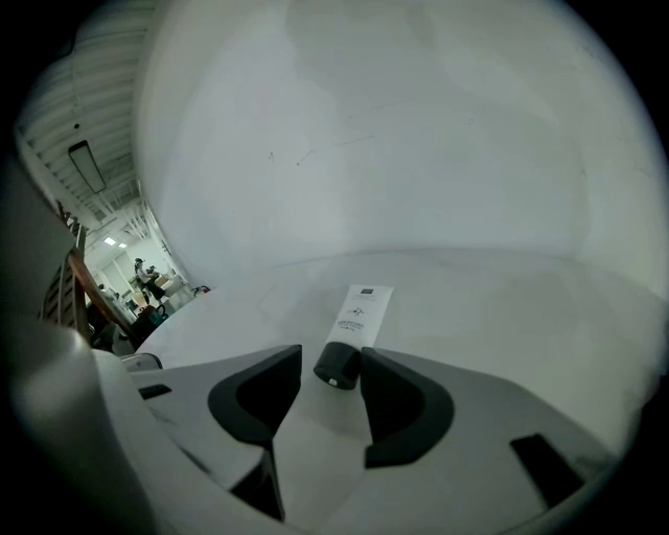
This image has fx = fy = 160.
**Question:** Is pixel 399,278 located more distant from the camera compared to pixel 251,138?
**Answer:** Nope.

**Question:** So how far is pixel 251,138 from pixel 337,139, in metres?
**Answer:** I'd say 0.191 meters.

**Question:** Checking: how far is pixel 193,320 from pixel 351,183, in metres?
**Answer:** approx 0.379 meters

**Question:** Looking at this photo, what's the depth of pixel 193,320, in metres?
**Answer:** About 0.238 meters.

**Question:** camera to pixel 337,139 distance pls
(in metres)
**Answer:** Roughly 0.190 meters from the viewpoint.

